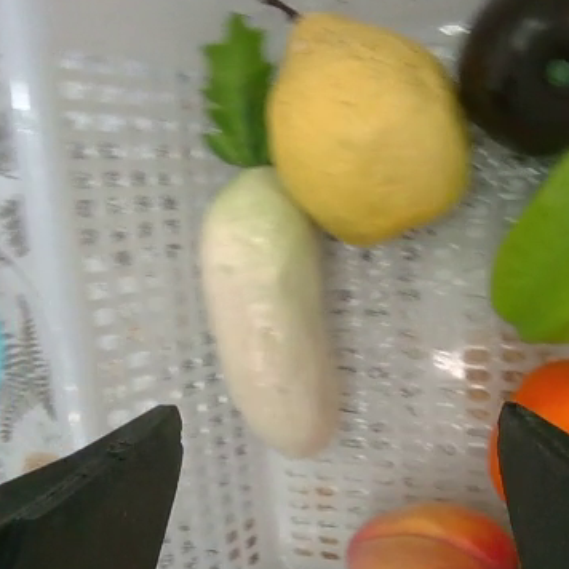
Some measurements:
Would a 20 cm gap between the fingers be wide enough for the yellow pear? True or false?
true
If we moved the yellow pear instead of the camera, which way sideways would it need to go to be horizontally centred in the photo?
left
